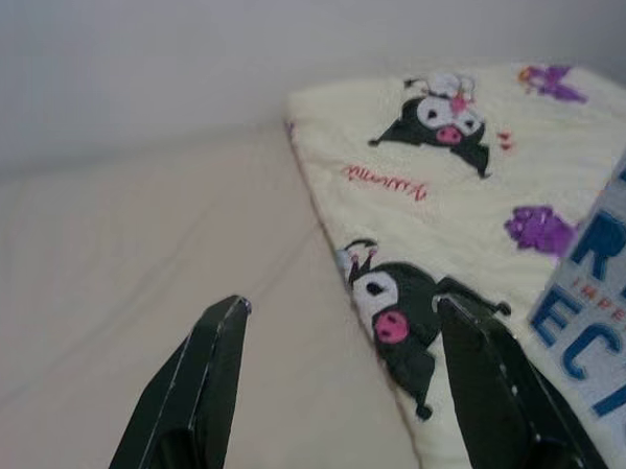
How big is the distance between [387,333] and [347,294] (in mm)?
104

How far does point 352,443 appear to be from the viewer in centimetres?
45.8

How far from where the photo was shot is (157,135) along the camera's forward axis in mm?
859

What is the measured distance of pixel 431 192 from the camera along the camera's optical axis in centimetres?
68.7

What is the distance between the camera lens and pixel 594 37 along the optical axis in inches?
38.49

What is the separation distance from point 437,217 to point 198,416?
0.618 metres

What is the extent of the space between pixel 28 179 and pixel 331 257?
24.83 inches

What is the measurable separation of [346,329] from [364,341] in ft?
0.092

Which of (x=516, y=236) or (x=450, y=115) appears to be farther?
(x=450, y=115)

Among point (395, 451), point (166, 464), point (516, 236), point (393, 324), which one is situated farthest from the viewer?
point (516, 236)

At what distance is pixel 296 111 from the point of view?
845mm

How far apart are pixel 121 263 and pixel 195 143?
1.049ft

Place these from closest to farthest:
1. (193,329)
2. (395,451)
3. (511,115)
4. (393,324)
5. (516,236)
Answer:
(193,329) → (395,451) → (393,324) → (516,236) → (511,115)

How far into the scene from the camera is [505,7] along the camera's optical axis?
0.879 metres

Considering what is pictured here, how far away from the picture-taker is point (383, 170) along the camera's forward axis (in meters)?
0.725

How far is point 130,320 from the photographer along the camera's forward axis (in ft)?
1.945

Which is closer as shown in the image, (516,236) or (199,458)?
(199,458)

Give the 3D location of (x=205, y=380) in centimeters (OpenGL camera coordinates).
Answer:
(-1.9, -2.6, -7.6)

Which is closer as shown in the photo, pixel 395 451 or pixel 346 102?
pixel 395 451

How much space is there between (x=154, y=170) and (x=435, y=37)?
0.625 meters

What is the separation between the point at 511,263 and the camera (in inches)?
22.89

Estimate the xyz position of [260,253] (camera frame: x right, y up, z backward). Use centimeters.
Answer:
(-8.1, -3.0, -66.7)

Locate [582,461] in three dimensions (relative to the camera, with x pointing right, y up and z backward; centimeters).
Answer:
(4.0, -3.4, -6.3)
